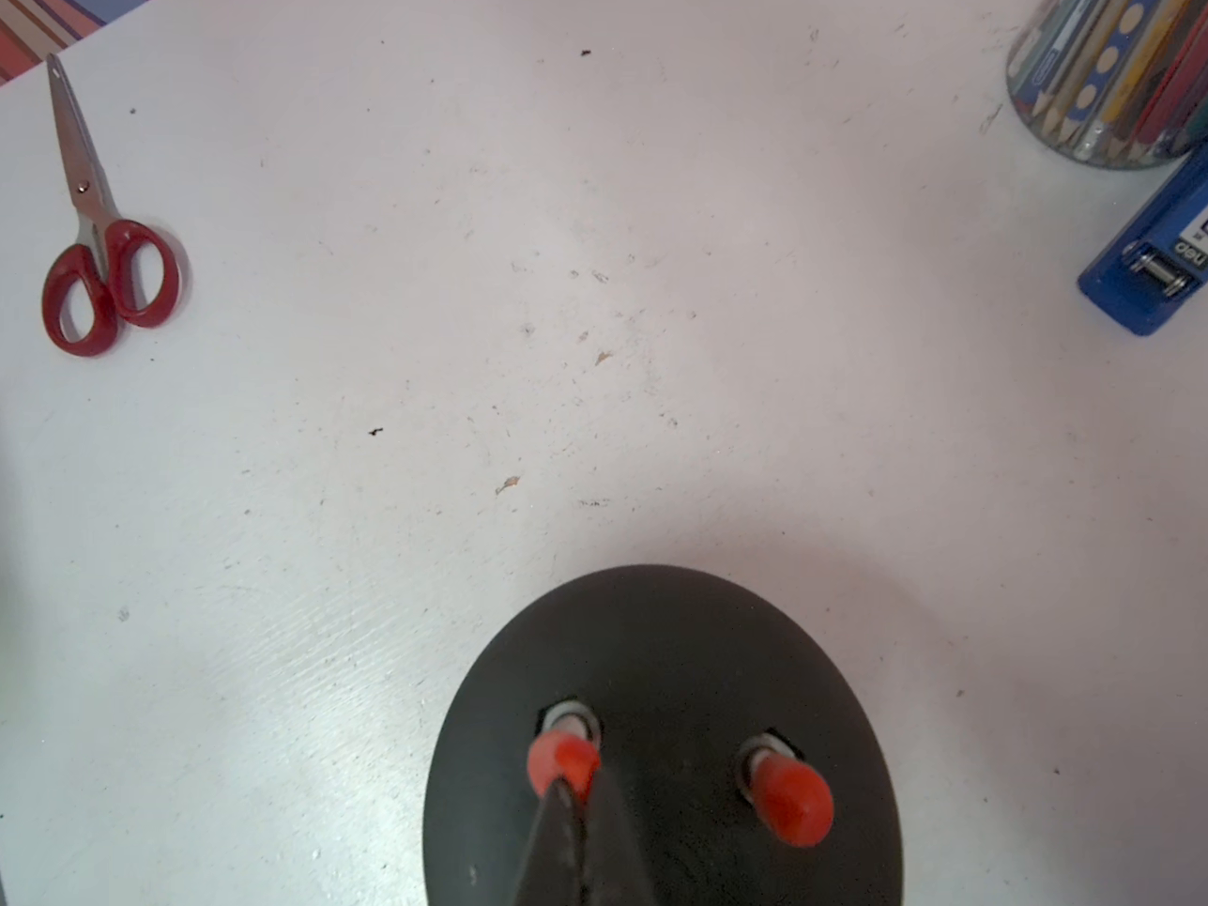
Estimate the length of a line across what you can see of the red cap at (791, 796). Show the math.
True size ≈ 1.2 cm
Endpoints: (765, 823), (817, 771)
Apparent size = √((817 - 765)² + (823 - 771)²) = 74 px
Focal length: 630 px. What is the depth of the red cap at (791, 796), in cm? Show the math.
Distance = focal length × true size / apparent size = 630 × 1.2 / 74 = 10.2 cm
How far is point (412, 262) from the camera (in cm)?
29.1
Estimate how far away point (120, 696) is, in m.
0.254
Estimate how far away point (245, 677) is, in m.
0.251
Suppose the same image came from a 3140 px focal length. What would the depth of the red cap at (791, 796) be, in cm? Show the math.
Distance = focal length × true size / apparent size = 3140 × 1.2 / 74 = 50.9 cm
